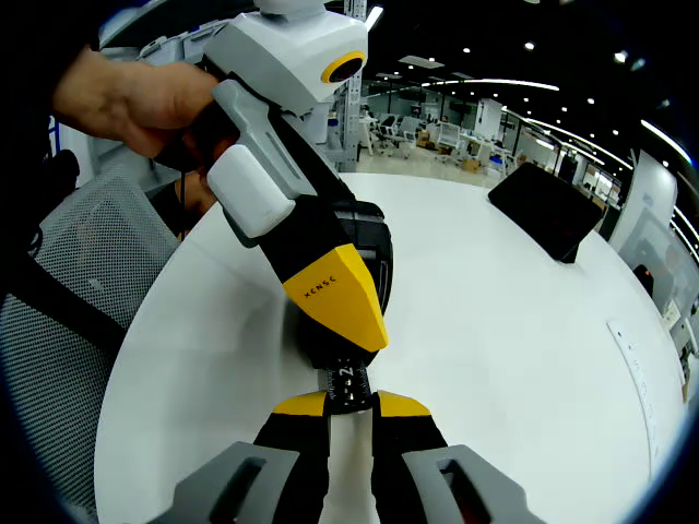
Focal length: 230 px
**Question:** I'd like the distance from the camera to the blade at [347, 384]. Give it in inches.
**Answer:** Roughly 4.6 in.

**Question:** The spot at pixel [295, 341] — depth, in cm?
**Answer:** Around 16.5 cm.

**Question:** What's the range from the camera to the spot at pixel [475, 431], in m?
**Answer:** Looks like 0.112 m.

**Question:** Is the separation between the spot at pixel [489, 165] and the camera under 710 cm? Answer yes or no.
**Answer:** yes

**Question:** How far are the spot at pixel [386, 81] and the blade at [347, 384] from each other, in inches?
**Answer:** Estimated: 239.3 in.

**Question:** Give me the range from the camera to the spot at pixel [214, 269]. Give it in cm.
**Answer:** About 21.9 cm.

